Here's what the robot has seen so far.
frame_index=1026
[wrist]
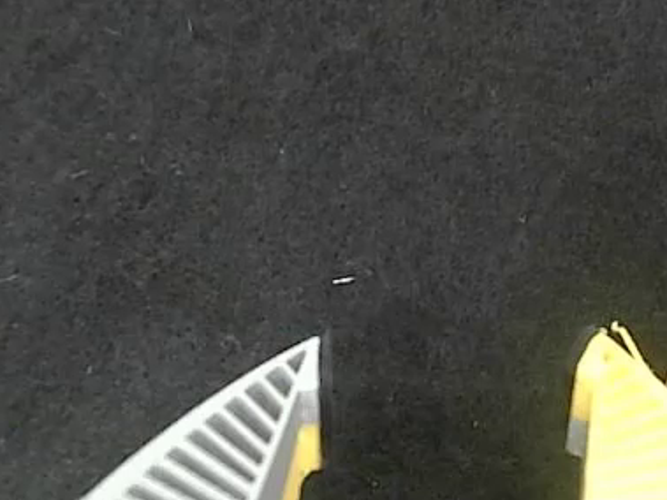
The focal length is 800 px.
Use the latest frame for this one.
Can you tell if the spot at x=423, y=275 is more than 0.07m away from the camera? yes
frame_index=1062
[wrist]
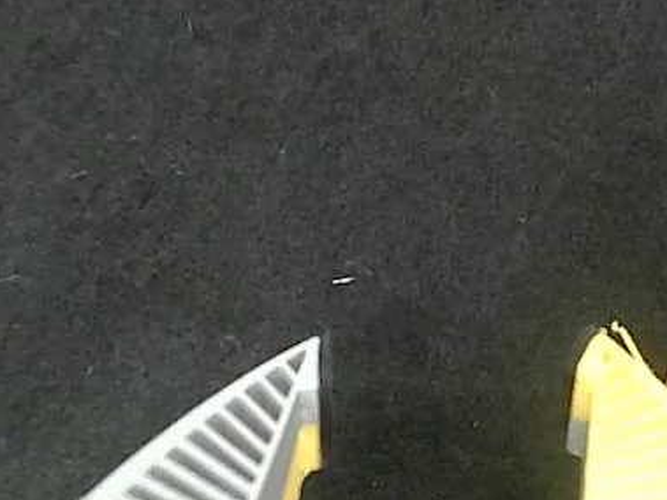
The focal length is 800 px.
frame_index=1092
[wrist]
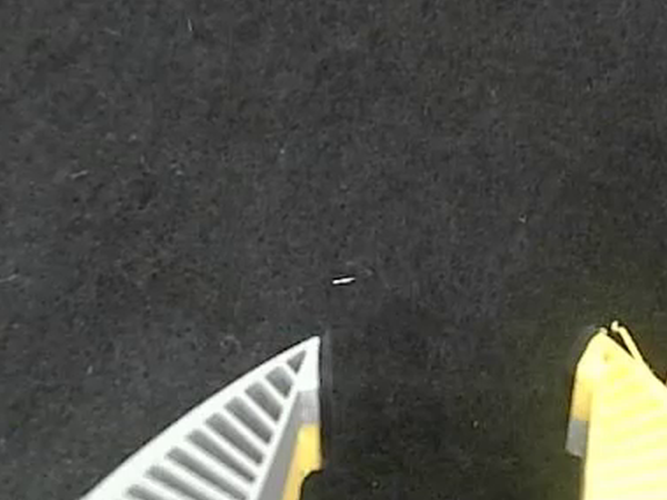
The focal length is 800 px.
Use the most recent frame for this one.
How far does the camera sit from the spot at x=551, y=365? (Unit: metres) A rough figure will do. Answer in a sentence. Its depth is about 0.16m.
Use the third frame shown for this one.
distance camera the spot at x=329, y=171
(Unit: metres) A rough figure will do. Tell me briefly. Maybe 0.16m.
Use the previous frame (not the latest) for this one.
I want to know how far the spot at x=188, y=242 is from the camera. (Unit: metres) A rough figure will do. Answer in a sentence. Its depth is about 0.15m.
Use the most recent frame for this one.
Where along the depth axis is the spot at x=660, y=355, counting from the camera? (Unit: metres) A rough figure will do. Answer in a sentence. I'd say 0.17m.
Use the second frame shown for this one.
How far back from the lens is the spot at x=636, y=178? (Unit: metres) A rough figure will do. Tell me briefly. Depth: 0.17m.
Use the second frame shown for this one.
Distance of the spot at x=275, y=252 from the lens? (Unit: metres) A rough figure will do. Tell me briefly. About 0.16m from the camera.
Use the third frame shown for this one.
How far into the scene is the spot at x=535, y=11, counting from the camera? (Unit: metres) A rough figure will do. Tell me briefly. Depth: 0.17m.
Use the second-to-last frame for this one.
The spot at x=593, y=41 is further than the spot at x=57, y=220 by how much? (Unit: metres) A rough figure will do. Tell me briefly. by 0.02m
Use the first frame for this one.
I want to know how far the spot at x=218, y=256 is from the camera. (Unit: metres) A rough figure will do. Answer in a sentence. I'd estimate 0.15m.
